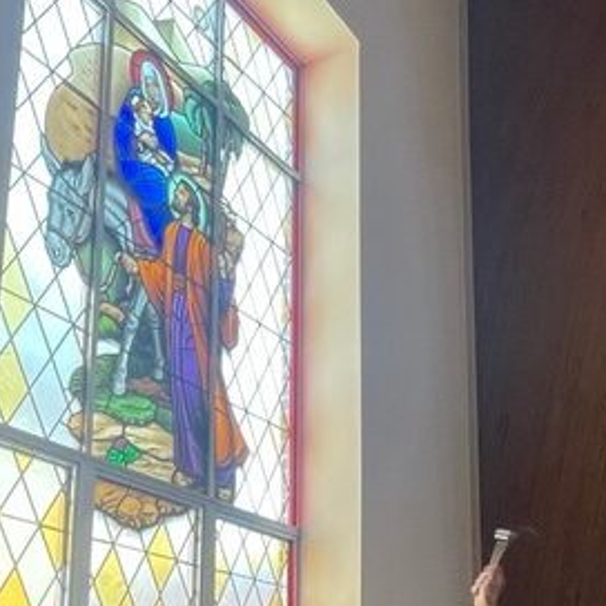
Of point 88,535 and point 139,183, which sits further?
point 139,183

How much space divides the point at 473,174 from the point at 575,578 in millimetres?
1827

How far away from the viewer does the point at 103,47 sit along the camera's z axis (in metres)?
3.54

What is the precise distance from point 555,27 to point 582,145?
58cm

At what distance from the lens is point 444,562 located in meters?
4.76

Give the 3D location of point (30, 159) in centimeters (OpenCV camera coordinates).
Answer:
(-67, -35, 314)

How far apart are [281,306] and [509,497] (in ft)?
4.58

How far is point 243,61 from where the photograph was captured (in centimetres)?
449

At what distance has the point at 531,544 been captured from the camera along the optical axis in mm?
5041

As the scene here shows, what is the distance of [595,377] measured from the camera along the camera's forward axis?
513 centimetres

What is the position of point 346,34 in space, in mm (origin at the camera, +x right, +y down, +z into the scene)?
(162, -979, 4715)

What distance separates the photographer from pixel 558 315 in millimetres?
5233

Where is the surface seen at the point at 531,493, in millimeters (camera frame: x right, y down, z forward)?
(938, 780, 5052)

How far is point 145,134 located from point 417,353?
5.33 feet

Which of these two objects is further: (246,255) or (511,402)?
(511,402)

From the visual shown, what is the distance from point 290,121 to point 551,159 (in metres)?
1.31

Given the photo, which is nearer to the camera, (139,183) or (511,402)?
(139,183)

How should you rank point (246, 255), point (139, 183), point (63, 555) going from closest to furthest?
1. point (63, 555)
2. point (139, 183)
3. point (246, 255)

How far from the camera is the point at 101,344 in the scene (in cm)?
326

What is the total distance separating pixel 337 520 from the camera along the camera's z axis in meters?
4.10

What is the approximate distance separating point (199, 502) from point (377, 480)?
0.90 metres

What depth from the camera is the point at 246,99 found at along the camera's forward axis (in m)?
4.44

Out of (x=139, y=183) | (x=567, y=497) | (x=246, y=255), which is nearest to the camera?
(x=139, y=183)
